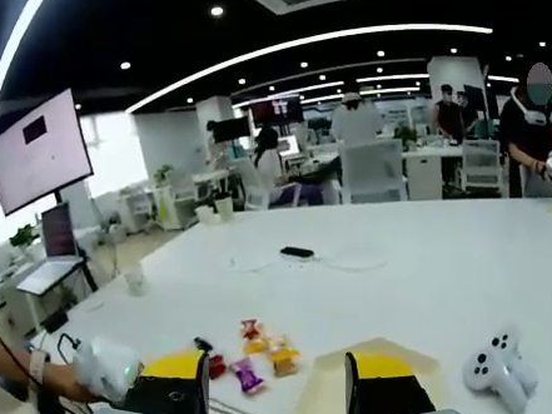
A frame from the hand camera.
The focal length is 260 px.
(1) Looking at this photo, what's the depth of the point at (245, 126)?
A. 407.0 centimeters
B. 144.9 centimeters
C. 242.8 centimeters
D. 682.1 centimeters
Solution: A. 407.0 centimeters
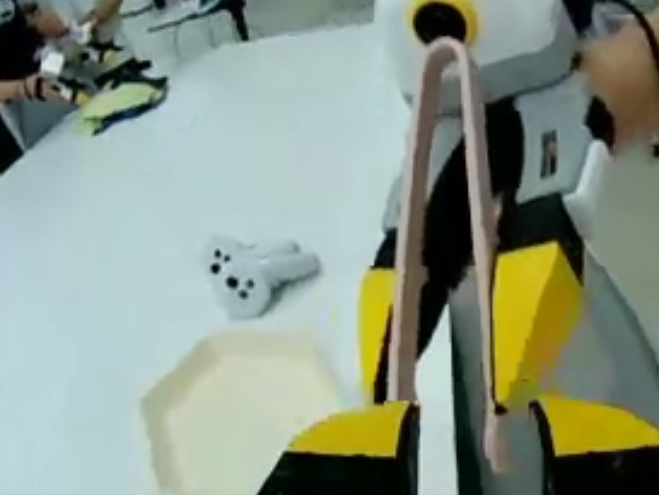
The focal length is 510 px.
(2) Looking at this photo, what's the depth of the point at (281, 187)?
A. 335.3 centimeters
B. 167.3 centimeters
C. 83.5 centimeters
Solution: C. 83.5 centimeters
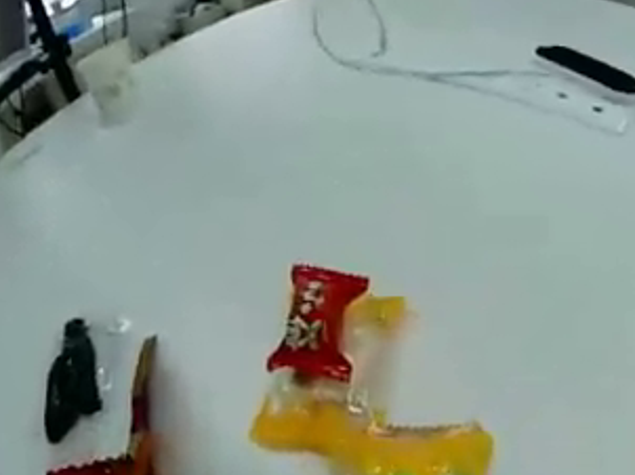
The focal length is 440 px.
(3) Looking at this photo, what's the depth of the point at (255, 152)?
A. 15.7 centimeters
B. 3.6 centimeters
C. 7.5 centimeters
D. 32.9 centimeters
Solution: D. 32.9 centimeters
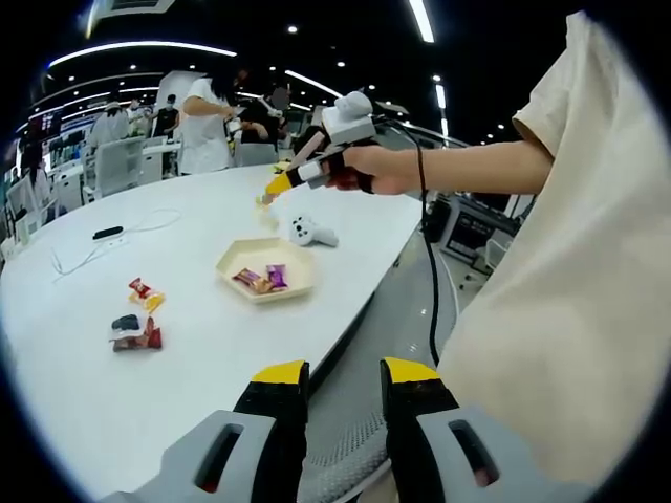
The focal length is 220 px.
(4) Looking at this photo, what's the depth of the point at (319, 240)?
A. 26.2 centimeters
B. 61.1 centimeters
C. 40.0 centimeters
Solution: B. 61.1 centimeters
